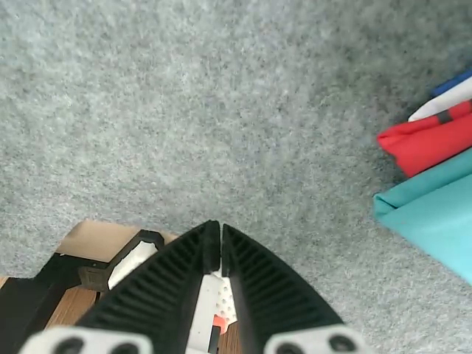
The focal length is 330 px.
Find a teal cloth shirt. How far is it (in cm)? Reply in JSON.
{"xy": [428, 208], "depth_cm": 14.2}
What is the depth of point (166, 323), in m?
0.083
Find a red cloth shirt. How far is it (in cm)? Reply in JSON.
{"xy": [422, 143], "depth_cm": 13.7}
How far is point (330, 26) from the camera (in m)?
0.134
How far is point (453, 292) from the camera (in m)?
0.223
